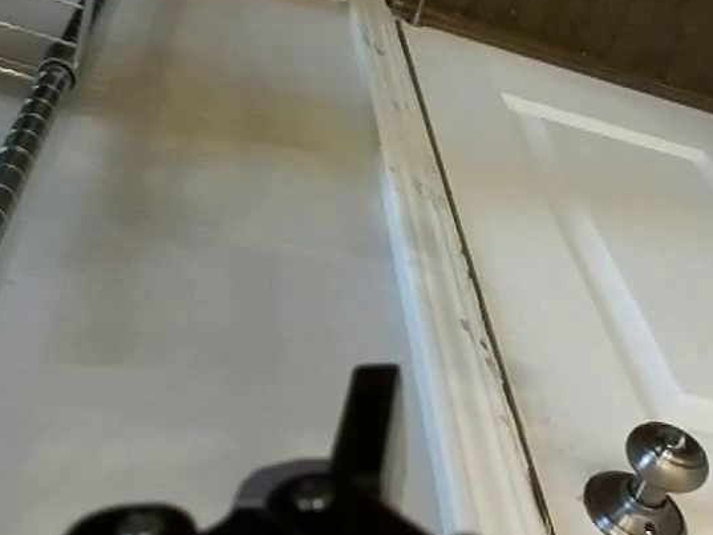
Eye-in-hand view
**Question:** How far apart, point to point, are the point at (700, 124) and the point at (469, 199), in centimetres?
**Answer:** 59.0

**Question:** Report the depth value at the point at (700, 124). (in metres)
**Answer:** 1.319

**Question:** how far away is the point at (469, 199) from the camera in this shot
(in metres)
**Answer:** 0.885

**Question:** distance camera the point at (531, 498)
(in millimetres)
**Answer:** 560

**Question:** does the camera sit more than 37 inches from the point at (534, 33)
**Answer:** yes

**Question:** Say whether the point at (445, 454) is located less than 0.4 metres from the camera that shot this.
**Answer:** no

